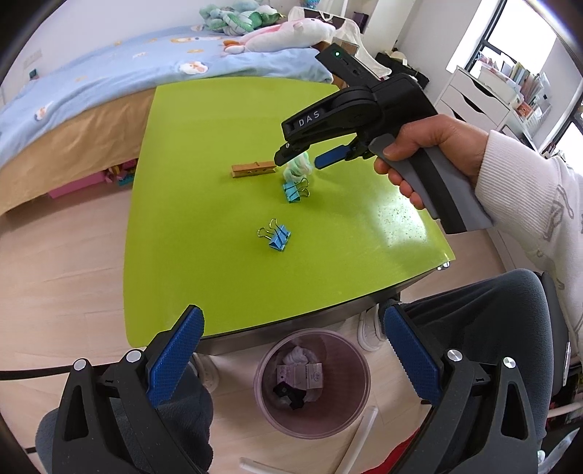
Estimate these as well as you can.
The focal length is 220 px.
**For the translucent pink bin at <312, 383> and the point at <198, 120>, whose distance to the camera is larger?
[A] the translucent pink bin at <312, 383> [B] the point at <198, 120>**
[A]

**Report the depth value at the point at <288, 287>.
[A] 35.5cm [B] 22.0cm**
[B]

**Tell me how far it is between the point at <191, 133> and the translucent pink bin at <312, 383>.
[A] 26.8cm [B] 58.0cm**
[B]

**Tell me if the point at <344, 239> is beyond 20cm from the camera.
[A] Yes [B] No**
[A]

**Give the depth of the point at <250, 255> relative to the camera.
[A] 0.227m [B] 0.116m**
[A]

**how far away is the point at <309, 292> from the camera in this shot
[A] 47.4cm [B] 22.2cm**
[B]

